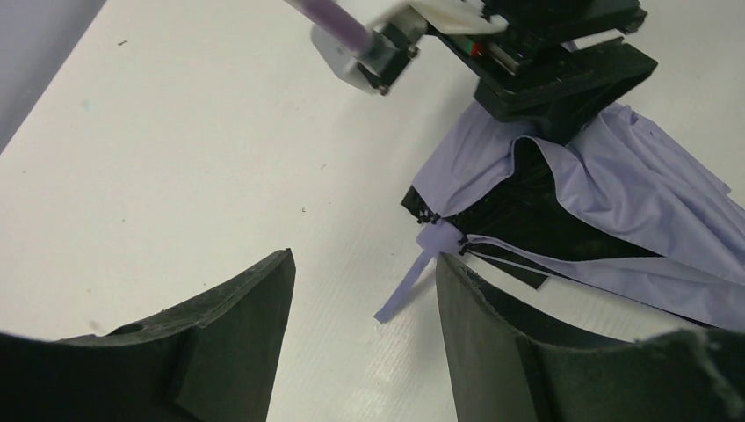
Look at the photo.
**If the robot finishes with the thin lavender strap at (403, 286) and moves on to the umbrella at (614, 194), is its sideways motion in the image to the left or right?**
right

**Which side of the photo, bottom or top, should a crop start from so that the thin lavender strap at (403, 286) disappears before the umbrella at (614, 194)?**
bottom

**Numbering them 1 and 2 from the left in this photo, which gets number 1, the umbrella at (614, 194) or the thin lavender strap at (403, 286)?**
the thin lavender strap

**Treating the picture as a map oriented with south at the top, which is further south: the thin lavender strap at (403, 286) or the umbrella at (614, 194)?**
the umbrella

